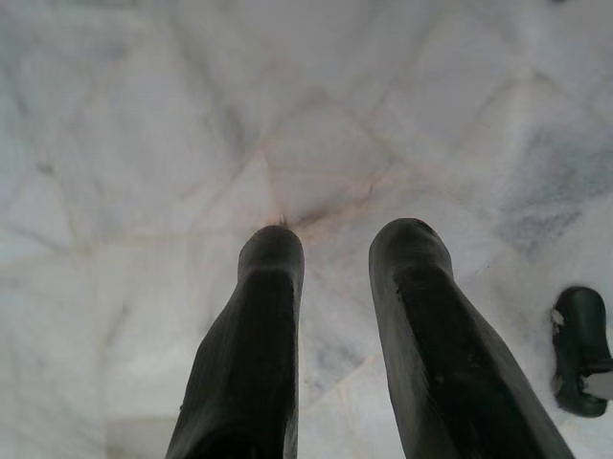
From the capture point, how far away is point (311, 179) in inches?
24.73

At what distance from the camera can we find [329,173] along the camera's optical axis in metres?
0.625

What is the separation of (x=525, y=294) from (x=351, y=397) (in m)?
0.307

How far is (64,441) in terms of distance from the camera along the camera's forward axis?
70.6cm

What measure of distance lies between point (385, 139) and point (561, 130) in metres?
0.260

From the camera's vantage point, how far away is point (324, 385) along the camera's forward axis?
0.626 meters

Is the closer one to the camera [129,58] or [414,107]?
[414,107]

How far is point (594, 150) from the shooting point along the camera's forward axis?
1.921 ft

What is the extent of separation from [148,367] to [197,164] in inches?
13.90

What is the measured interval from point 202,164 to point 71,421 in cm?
51.1

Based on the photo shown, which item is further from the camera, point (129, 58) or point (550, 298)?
point (129, 58)

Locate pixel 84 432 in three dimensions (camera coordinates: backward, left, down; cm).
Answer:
(-69.8, 39.4, 35.7)

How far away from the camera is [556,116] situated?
23.30 inches

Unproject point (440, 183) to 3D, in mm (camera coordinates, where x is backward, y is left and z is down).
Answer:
(-606, -200, -72)

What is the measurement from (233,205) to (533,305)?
0.487 metres

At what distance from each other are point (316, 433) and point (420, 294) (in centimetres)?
64.4

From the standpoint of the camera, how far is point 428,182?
0.608 metres

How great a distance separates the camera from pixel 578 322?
0.562m

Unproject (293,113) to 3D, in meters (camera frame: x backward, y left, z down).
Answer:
(-0.631, 0.025, -0.186)

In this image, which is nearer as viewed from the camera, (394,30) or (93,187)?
(394,30)

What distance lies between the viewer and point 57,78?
0.728 m
